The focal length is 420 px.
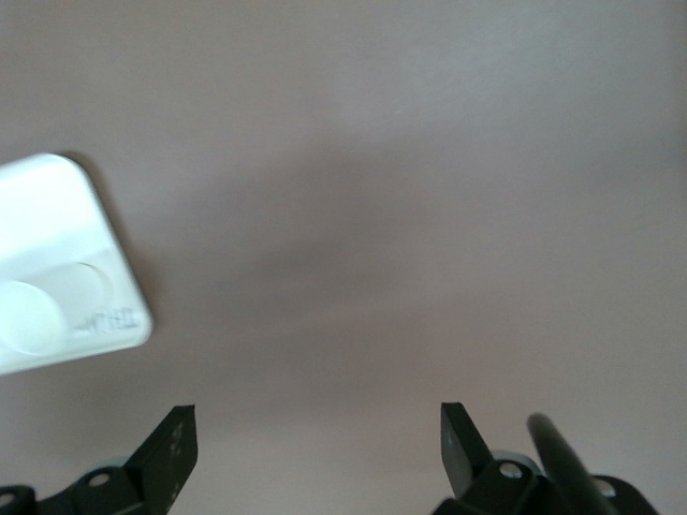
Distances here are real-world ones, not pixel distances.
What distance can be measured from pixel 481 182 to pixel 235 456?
43.8cm

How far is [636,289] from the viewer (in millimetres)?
396

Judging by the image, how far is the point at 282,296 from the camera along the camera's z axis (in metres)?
0.442

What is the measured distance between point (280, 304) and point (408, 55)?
0.889 ft

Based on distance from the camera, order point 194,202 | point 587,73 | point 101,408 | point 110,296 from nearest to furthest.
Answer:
1. point 587,73
2. point 194,202
3. point 110,296
4. point 101,408

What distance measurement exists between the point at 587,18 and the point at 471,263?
223mm

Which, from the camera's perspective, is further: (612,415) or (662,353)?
(612,415)

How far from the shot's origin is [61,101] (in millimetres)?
401

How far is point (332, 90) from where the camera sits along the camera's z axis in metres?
0.371

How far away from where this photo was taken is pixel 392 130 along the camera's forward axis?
0.376 meters

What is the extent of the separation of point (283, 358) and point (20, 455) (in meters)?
0.417

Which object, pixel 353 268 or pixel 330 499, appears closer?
pixel 353 268

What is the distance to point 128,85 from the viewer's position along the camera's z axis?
15.33 inches

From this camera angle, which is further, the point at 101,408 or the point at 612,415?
the point at 101,408

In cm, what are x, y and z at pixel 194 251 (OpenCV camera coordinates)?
(-15.9, -0.8, 43.6)

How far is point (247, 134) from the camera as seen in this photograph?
392 millimetres

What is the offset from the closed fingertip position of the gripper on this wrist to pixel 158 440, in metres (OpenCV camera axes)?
(-0.045, -0.006, -0.041)

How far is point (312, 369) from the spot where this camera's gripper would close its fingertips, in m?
0.311

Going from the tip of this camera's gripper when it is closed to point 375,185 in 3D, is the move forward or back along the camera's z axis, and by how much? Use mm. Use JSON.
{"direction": "forward", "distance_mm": 229}

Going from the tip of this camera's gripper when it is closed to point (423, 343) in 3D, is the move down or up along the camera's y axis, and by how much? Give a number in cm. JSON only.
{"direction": "down", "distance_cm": 3.0}

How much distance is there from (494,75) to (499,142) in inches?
2.20

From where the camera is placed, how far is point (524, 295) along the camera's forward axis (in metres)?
0.411

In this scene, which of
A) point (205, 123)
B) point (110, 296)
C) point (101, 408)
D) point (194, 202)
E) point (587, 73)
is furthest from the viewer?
point (101, 408)

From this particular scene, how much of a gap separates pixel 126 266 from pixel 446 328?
1.138 ft

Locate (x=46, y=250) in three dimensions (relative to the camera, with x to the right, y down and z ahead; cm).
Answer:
(-32.7, -1.0, 44.9)

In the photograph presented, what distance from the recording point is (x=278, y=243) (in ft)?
1.389

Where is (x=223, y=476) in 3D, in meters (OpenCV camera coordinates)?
(-0.159, 0.283, 0.536)
